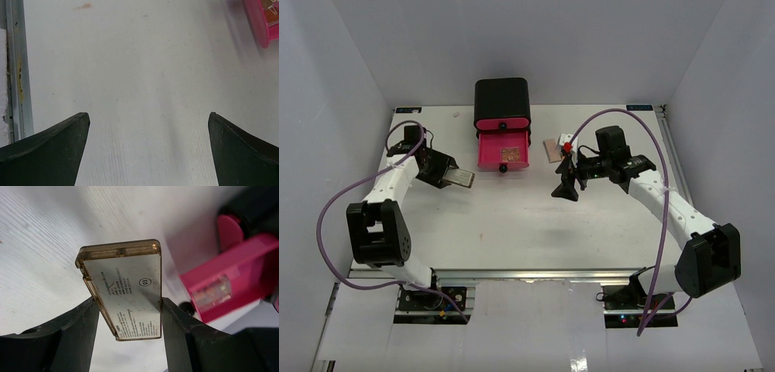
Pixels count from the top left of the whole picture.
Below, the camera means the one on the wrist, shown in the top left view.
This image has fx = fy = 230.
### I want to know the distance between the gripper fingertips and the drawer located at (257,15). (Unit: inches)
Measured at the fingertips, my distance to the drawer located at (257,15) is 9 in.

